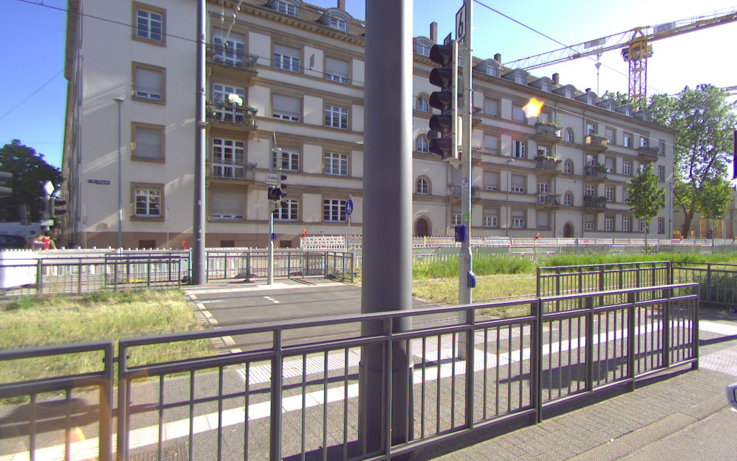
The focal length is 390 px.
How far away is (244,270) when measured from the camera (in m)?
12.9

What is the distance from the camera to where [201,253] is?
1424cm

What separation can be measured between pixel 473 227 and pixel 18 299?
3044cm

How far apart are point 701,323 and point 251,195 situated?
22.3 metres

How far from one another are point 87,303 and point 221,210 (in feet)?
52.1

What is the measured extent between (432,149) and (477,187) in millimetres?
30194

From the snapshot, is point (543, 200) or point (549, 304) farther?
point (543, 200)

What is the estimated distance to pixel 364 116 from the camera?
254cm

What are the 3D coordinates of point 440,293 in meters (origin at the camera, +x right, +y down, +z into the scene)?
(1.78, 1.51, 9.58)

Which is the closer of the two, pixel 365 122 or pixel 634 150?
pixel 365 122

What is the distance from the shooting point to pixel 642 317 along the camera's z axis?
7.08 meters

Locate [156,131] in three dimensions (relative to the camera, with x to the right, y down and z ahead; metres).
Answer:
(-11.93, -5.33, 21.87)

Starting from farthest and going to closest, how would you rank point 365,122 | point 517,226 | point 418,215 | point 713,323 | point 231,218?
point 517,226, point 418,215, point 231,218, point 713,323, point 365,122

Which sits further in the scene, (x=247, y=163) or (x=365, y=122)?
(x=247, y=163)

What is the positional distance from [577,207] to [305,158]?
3047cm

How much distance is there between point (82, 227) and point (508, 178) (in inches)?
1264

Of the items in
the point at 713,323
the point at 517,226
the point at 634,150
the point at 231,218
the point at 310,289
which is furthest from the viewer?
the point at 634,150

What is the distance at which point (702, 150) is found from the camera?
165 feet

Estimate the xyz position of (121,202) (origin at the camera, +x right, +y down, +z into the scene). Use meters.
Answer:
(-13.27, -1.47, 20.89)

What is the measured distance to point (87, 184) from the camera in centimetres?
2013

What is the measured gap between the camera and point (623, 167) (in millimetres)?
45856

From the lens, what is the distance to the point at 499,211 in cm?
3517

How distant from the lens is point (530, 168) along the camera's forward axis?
37269mm
